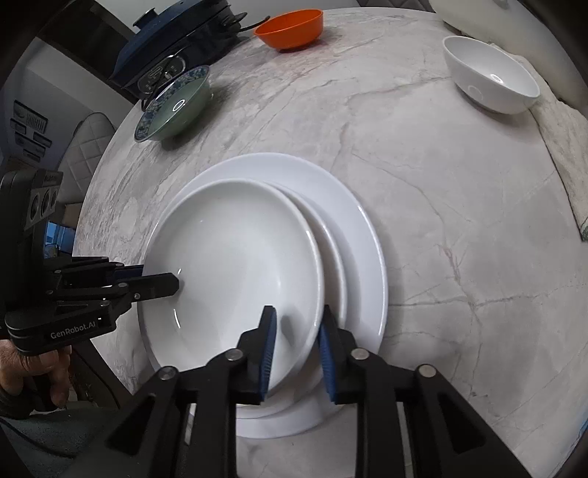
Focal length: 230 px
Q: In terms of depth, which comes first from the camera: the point at 212,376 or the point at 222,204?
A: the point at 212,376
Q: How much distance separates the camera from the point at 193,223? Measure in cm. A rough figure will do.
A: 17 centimetres
Q: Tell which is farther away: the point at 153,355 or the point at 439,381.
A: the point at 153,355
Q: Depth ordering question: the point at 217,318 in front of the point at 426,377 relative to the camera?
A: nope
Q: How long would a straight line from the point at 222,204 to the point at 153,355 be? Measure in cm. A rough figure will do.
A: 14 centimetres
Q: Quick check: how far is the point at 439,381 from the point at 193,223? Measure in cm. A rough figure will do.
A: 18 centimetres
